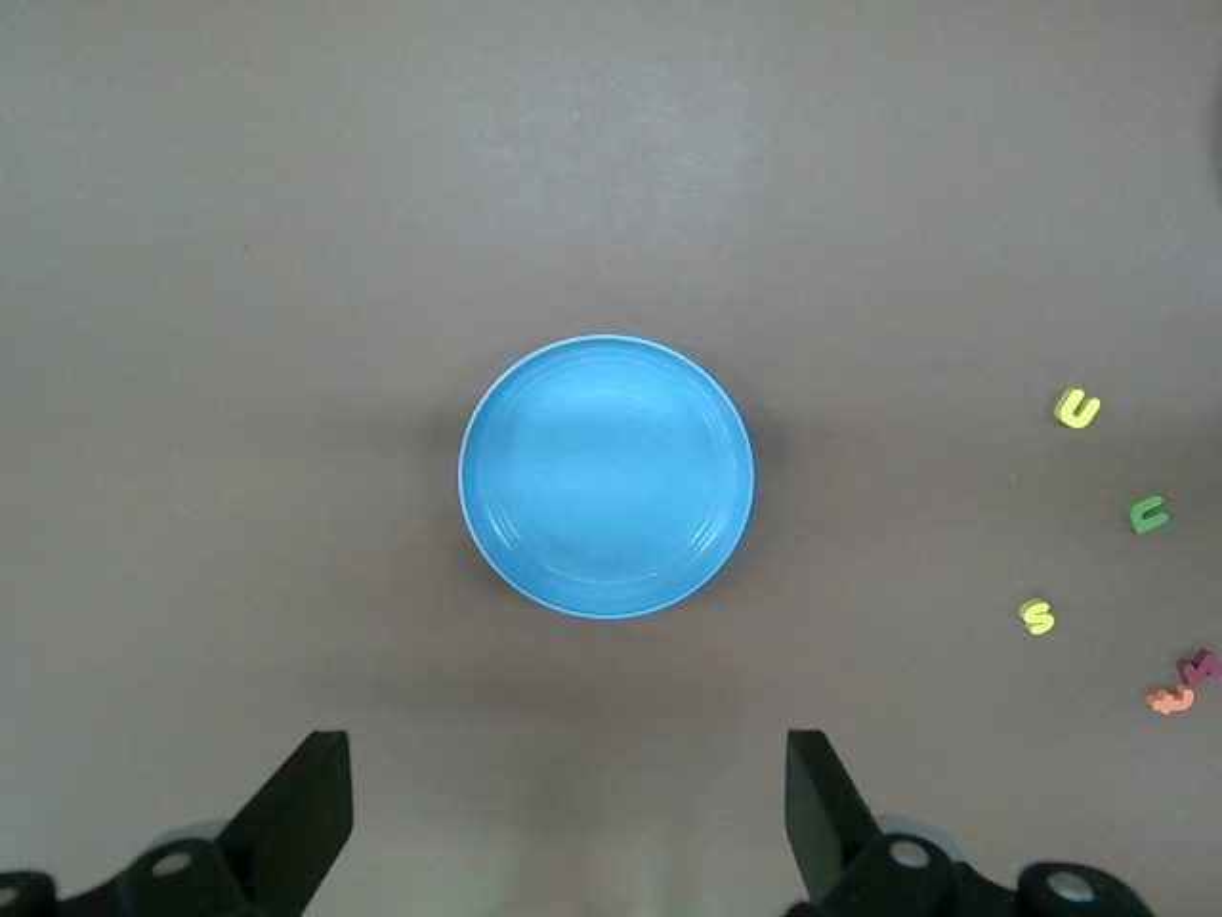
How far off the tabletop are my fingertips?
35.6 cm
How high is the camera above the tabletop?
49.9 cm
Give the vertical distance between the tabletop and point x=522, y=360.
2.6 cm
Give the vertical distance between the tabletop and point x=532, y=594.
2.5 cm
